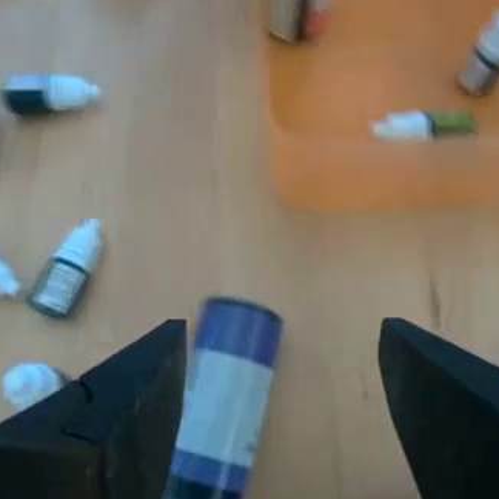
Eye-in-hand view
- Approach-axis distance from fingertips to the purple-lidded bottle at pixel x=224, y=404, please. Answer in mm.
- Something like 53mm.
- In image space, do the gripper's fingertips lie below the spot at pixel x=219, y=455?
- No.
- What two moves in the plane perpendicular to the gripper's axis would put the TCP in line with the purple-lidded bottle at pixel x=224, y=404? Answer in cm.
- It's 1.1cm left and 5.5cm down.
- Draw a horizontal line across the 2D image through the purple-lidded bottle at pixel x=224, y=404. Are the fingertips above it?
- Yes.
